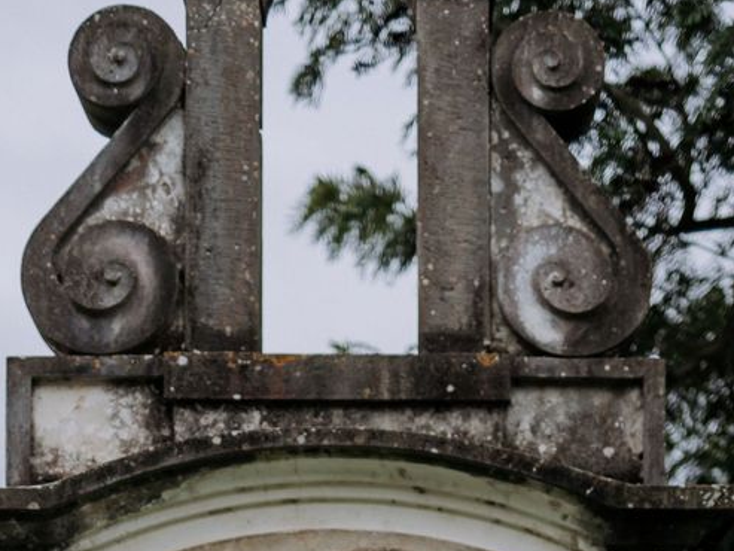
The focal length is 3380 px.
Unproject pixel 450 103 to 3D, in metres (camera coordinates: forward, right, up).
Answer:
(8.89, 0.22, 0.45)

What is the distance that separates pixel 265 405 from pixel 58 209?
79cm

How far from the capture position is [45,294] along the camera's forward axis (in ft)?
28.5

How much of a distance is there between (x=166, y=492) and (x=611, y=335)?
122 centimetres

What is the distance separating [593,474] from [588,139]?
4.61 m

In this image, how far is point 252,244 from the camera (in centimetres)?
876

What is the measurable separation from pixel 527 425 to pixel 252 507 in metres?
0.72

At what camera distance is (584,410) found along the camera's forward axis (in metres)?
8.54

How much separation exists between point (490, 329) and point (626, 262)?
1.29 ft

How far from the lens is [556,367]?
8537 mm

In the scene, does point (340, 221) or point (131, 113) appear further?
point (340, 221)

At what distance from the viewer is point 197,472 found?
327 inches

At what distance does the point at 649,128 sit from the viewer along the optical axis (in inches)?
500

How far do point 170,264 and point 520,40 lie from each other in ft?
3.61

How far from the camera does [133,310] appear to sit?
8.67 metres

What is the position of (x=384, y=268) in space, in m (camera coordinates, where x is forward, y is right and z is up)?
(12.73, 0.07, 0.03)

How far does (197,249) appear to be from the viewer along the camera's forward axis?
8742 millimetres

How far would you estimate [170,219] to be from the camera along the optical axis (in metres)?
8.81

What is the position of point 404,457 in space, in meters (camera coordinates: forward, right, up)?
(8.26, 0.09, -0.45)

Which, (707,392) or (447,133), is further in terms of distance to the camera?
(707,392)

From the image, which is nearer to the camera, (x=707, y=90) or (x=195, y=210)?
(x=195, y=210)
